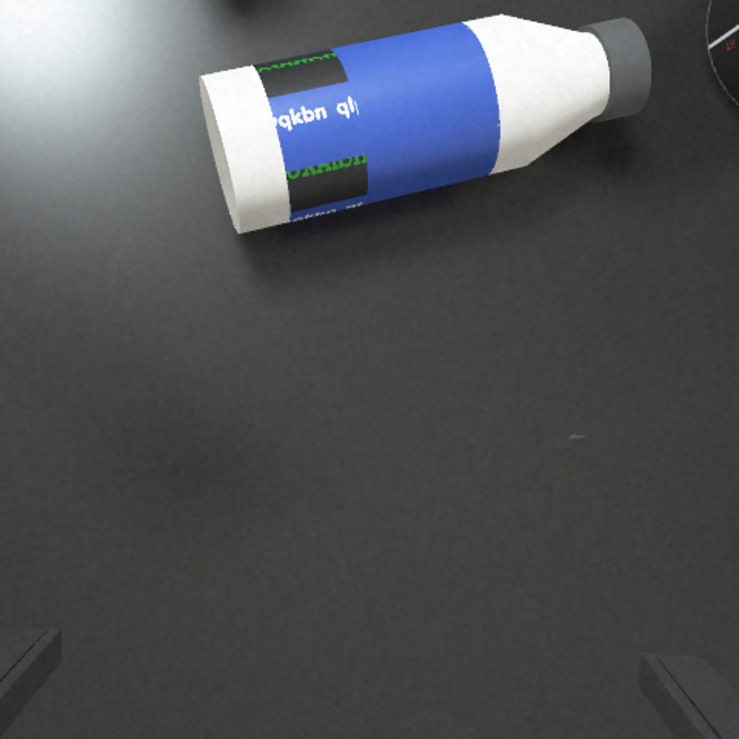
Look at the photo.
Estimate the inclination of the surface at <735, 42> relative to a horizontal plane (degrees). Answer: 90
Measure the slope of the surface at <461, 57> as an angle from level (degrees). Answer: 18
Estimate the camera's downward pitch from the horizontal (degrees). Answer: 80
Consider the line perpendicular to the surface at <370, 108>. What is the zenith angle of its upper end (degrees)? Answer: 4
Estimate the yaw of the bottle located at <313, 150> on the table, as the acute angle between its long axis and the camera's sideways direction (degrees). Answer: 15
